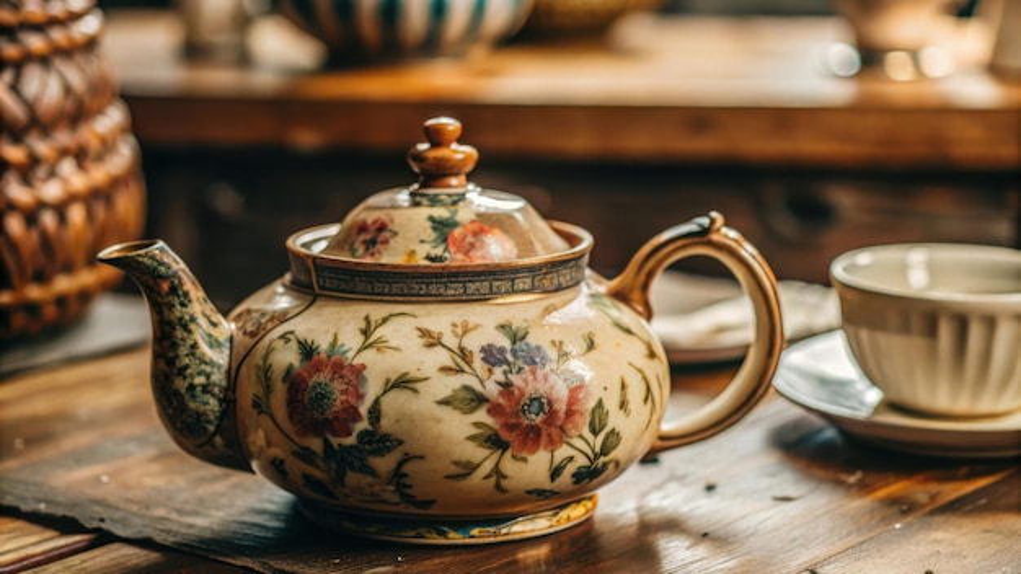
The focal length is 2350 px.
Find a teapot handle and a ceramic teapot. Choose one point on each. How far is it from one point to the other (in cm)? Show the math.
Teapot handle: pixel (751, 284), depth: about 86.7 cm
Ceramic teapot: pixel (437, 362), depth: about 80.8 cm
Gap in the image plane: about 11.7 cm
Depth gap = 86.7 - 80.8 = 5.9 cm
Distance = sqrt(gap in the image plane^2 + depth gap^2) = sqrt(11.7^2 + 5.9^2) = 13.1 cm
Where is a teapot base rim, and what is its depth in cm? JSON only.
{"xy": [450, 527], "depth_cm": 83.7}
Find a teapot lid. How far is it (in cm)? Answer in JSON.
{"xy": [442, 216], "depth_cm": 83.9}
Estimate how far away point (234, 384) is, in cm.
84.2
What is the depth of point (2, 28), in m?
1.130
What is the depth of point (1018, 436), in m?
0.926
